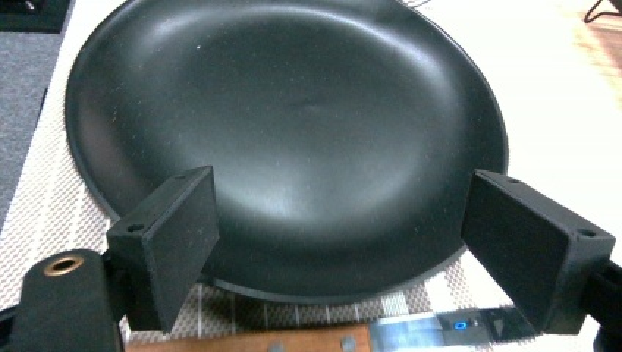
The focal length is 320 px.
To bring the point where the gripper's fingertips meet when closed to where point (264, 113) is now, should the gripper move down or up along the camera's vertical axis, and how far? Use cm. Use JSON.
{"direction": "up", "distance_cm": 4.3}

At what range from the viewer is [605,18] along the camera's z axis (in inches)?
12.30

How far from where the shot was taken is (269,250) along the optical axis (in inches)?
5.51

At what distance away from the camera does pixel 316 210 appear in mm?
155

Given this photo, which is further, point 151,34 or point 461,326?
point 151,34

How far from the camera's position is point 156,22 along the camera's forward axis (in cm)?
18.1

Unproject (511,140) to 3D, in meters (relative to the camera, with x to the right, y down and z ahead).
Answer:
(0.130, -0.024, 0.205)

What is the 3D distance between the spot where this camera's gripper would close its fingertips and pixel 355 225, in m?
0.044

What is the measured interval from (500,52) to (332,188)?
0.655 ft

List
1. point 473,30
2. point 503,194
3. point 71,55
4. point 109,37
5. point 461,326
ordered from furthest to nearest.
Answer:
1. point 473,30
2. point 71,55
3. point 109,37
4. point 461,326
5. point 503,194

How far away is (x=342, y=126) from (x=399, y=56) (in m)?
0.072

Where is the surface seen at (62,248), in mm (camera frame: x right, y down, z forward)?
(-104, 30, 132)

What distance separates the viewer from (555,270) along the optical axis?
0.223 feet

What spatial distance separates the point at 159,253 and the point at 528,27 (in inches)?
13.62

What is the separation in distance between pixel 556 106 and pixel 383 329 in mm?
213

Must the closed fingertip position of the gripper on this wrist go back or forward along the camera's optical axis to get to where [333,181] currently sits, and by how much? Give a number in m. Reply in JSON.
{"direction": "forward", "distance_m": 0.051}

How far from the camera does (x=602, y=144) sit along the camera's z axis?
0.711 ft

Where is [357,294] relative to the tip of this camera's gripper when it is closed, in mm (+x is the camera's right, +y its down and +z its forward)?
(7, 36, 3)

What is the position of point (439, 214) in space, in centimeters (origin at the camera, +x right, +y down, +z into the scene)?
(6.2, 1.9, 15.3)

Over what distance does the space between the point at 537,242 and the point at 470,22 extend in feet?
0.845

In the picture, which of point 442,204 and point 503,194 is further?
point 442,204

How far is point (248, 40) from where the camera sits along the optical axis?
20.4cm

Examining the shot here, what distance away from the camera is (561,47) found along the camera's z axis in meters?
0.272

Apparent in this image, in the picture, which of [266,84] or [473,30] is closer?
[266,84]

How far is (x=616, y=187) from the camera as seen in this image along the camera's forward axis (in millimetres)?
199

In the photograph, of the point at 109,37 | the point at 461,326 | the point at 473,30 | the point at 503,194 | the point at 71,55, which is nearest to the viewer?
the point at 503,194

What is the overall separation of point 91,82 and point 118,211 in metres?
0.076
